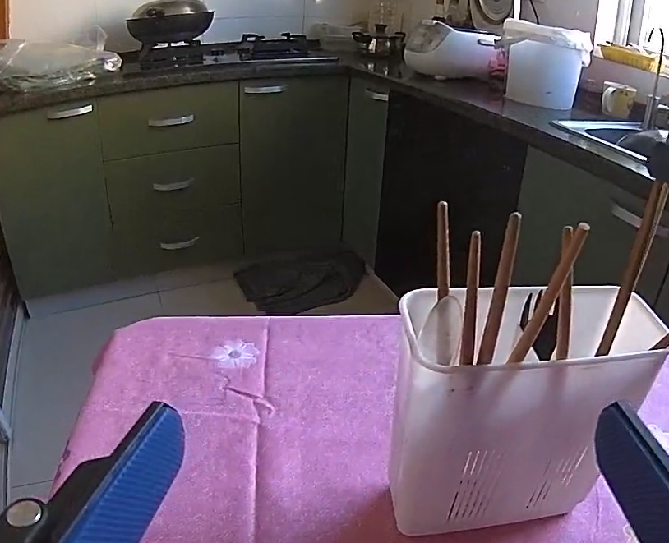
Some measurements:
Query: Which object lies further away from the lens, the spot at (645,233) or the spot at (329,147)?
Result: the spot at (329,147)
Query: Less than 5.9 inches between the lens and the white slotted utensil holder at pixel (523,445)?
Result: no
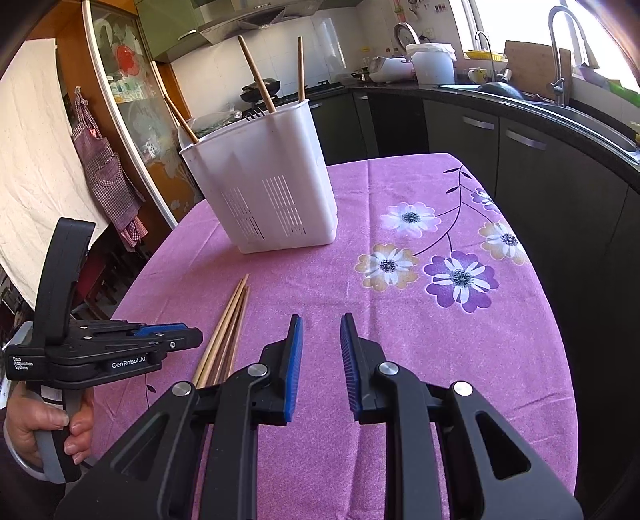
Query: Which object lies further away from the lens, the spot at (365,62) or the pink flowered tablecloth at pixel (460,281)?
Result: the spot at (365,62)
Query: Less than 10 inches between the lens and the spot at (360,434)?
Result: yes
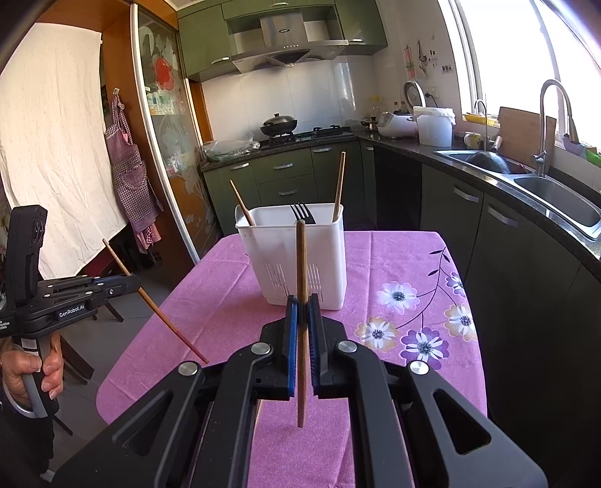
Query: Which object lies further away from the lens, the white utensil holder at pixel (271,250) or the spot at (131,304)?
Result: the spot at (131,304)
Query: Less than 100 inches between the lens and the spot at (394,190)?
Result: yes
